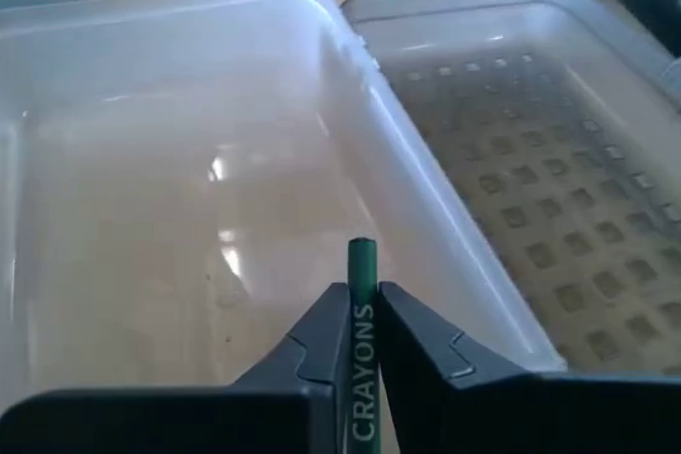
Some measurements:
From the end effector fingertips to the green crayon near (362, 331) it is 1.7 centimeters.
